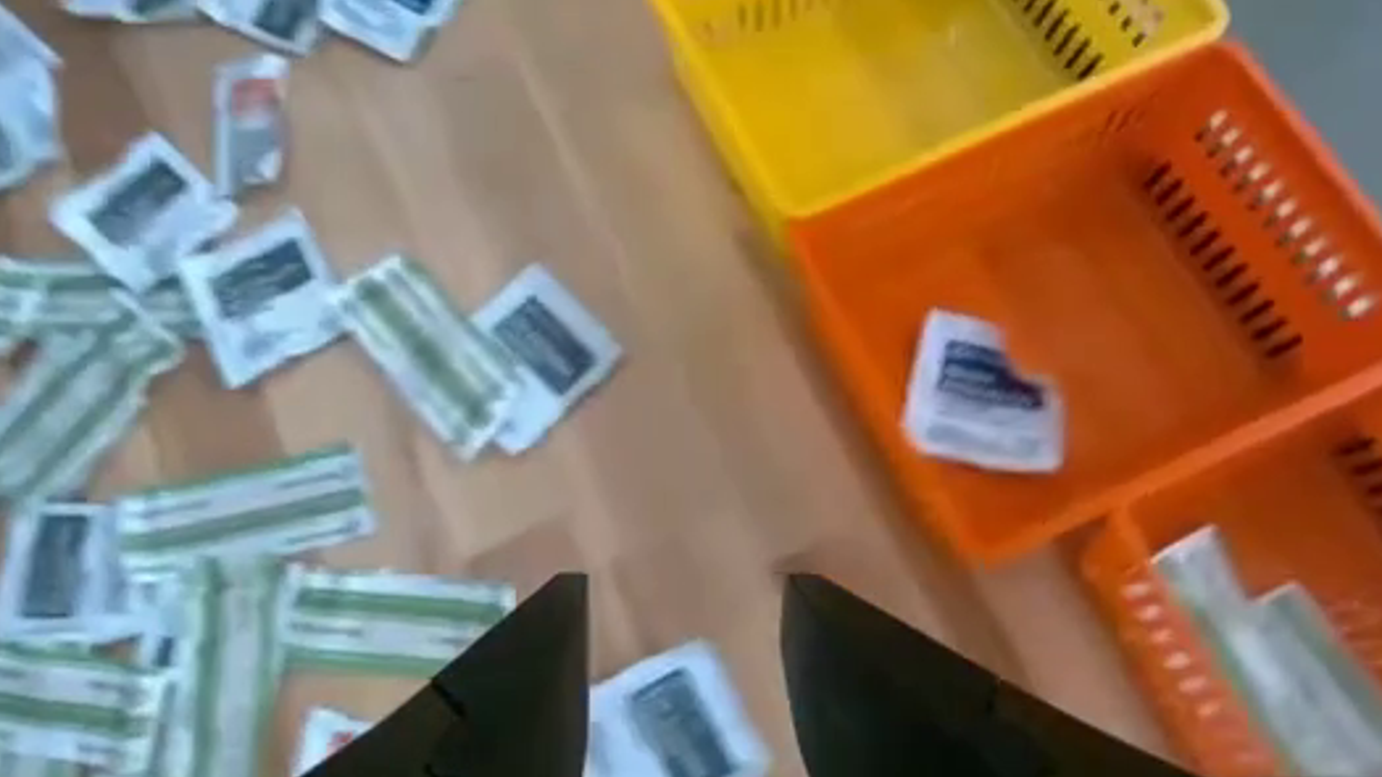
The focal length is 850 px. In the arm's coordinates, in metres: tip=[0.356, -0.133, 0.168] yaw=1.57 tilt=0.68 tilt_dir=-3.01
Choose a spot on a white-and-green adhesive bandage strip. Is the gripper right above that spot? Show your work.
White-and-green adhesive bandage strip: pixel (69, 409)
Going straight down, the gripper lands at: (711, 685)
Offset right in the picture: about -0.228 m
Offset up in the picture: about 0.096 m
Picture right, in the arm's axes = (cos(yaw), sin(yaw)) = (cos(1.57), sin(1.57)) = (0.001, 1.000)
Picture up, in the arm's axes = (-sin(yaw), cos(yaw)) = (-1.000, 0.001)
Move = offset right * picture right + offset up * picture up = -0.228 * (0.001, 1.000) + 0.096 * (-1.000, 0.001) = (-0.096, -0.228) m
Target = tip + move = (0.356, -0.133) + (-0.096, -0.228) = (0.260, -0.361) m
Distance to move = sqrt((-0.096)^2 + (-0.228)^2) = 0.247 m
Lined up (within 0.02 m)? 0.247 >= 0.02, so no
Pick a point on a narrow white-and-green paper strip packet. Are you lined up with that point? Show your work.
Narrow white-and-green paper strip packet: pixel (288, 507)
Going straight down, the gripper lands at: (711, 685)
Offset right in the picture: about -0.145 m
Offset up in the picture: about 0.060 m
Picture right, in the arm's axes = (cos(yaw), sin(yaw)) = (cos(1.57), sin(1.57)) = (0.001, 1.000)
Picture up, in the arm's axes = (-sin(yaw), cos(yaw)) = (-1.000, 0.001)
Move = offset right * picture right + offset up * picture up = -0.145 * (0.001, 1.000) + 0.060 * (-1.000, 0.001) = (-0.060, -0.145) m
Target = tip + move = (0.356, -0.133) + (-0.060, -0.145) = (0.296, -0.278) m
Distance to move = sqrt((-0.060)^2 + (-0.145)^2) = 0.157 m
Lined up (within 0.02 m)? 0.157 >= 0.02, so no
